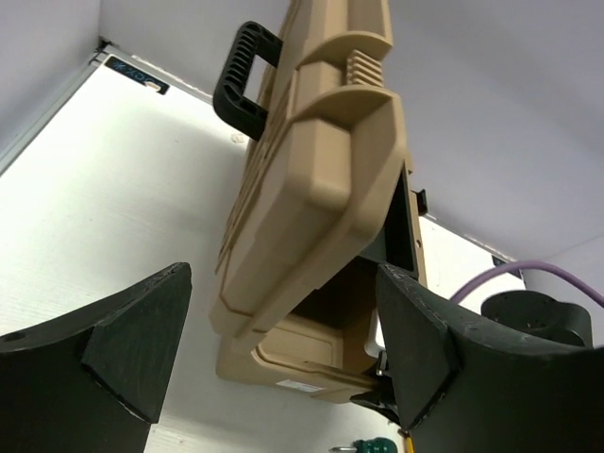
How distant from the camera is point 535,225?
2.996 feet

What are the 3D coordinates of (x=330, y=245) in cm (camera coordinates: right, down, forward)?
(1.7, 0.7, 17.3)

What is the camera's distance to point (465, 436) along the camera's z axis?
7.4 cm

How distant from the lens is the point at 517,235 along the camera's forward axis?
95.2 centimetres

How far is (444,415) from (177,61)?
2.519 feet

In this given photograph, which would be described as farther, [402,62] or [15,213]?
[402,62]

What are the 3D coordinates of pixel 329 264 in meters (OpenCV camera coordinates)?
(0.017, 0.017, 0.182)

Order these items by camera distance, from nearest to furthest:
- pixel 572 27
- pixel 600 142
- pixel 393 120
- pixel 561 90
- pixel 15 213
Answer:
pixel 393 120 → pixel 15 213 → pixel 572 27 → pixel 561 90 → pixel 600 142

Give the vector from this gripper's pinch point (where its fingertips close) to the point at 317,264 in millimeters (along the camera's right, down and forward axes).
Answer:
(17, 0, 36)

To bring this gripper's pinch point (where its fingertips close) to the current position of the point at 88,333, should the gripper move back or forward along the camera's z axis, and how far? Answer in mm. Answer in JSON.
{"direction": "back", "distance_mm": 71}

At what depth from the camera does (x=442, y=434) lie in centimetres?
8.2

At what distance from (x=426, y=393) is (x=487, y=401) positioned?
3.1 centimetres

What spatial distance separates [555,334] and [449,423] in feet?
0.77

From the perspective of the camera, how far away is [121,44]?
2.276 ft

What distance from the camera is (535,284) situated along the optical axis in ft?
3.30

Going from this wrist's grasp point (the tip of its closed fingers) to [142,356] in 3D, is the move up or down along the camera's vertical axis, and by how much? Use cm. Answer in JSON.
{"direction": "down", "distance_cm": 1.9}

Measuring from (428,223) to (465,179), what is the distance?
13.0 centimetres

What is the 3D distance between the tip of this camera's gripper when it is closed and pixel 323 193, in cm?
4.0

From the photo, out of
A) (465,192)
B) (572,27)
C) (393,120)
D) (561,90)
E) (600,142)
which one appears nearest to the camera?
(393,120)

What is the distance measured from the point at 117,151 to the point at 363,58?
1.577 ft

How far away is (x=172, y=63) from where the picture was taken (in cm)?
70.9

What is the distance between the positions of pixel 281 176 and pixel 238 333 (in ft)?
0.50

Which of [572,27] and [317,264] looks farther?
[572,27]

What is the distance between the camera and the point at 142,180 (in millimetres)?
568

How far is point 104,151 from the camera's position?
562 millimetres

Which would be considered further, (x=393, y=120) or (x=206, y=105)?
(x=206, y=105)

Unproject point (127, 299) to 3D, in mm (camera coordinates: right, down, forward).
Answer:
(-46, 19, 102)
